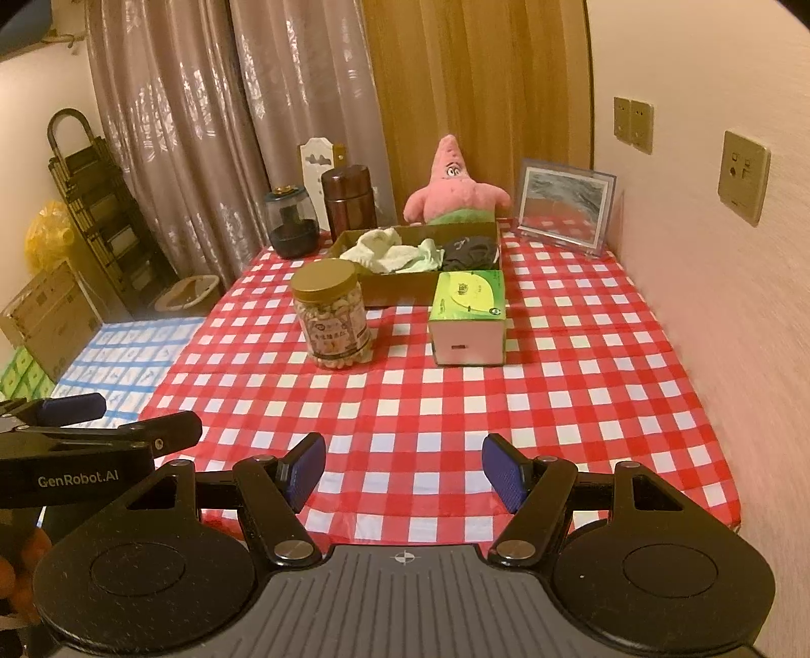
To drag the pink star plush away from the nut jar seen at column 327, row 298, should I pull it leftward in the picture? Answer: no
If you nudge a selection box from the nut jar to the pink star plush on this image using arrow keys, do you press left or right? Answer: right
